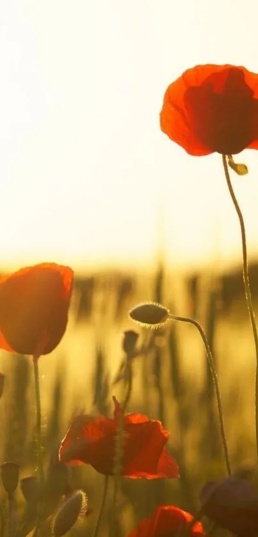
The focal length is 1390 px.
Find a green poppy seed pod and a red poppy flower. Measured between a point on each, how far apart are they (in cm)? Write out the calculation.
Green poppy seed pod: pixel (150, 315), depth ≈ 69.7 cm
Red poppy flower: pixel (135, 445), depth ≈ 67.3 cm
Offset across the image ≈ 6.3 cm
Depth offset = 69.7 - 67.3 = 2.4 cm
Total distance = sqrt(offset across the image^2 + depth offset^2) = sqrt(6.3^2 + 2.4^2) = 6.7 cm
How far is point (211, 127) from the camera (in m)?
0.782
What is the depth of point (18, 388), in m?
0.870
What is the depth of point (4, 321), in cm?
67.5
